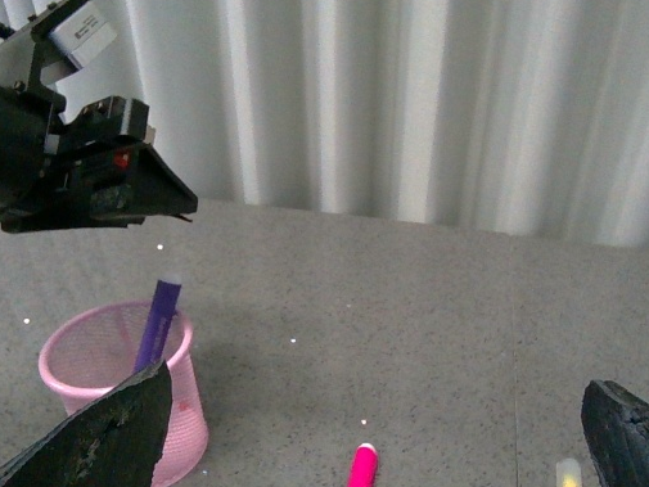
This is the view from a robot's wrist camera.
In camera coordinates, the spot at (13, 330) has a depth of 482 millimetres.
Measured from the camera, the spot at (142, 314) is 348 millimetres away.
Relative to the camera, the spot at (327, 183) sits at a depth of 704 millimetres.
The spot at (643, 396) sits 395 millimetres from the camera.
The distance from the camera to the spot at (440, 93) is 597 millimetres.
